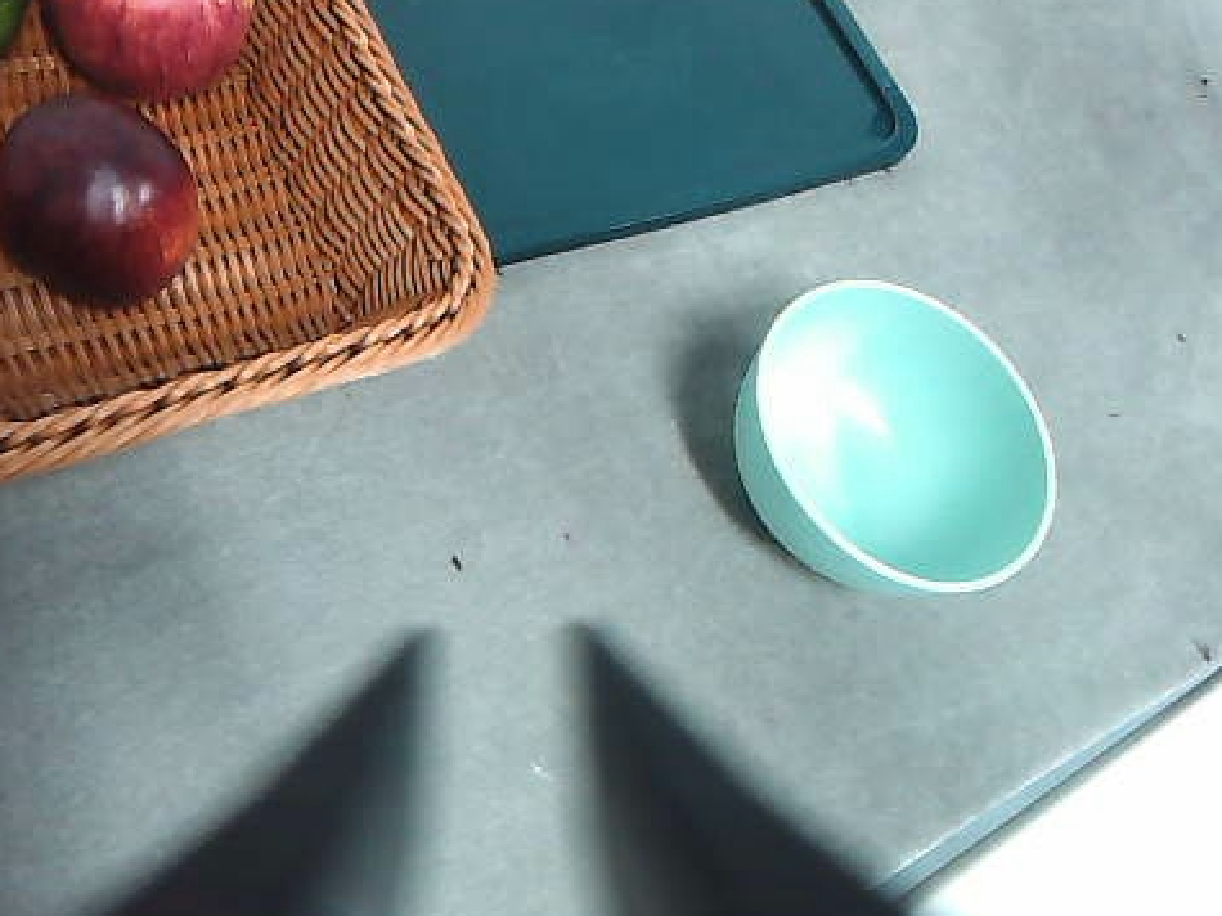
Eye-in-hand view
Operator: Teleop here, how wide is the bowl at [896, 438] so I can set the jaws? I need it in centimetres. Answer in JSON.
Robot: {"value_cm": 11.9}
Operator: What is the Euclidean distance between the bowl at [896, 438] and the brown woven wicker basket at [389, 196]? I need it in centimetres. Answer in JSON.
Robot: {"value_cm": 23.6}
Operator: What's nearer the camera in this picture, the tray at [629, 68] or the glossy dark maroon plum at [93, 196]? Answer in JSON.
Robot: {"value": "glossy dark maroon plum"}
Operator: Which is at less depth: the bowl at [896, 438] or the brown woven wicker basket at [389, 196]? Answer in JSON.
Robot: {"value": "brown woven wicker basket"}
